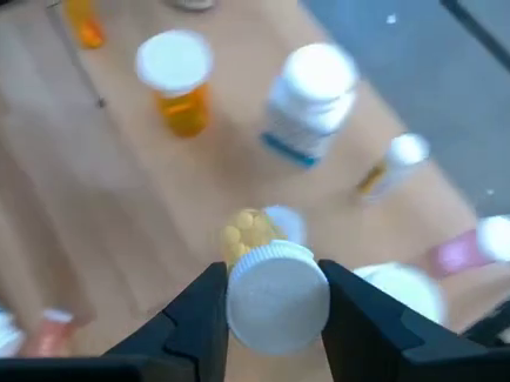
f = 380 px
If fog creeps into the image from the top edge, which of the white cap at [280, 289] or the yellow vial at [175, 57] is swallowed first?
the yellow vial
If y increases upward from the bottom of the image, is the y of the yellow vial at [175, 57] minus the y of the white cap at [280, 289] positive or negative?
positive
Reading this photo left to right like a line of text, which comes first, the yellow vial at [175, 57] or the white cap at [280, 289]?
the yellow vial
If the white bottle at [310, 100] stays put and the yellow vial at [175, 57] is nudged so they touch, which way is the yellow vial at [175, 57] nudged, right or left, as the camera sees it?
right
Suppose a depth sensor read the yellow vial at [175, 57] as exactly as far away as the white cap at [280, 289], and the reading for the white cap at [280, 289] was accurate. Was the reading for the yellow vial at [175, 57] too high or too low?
too low
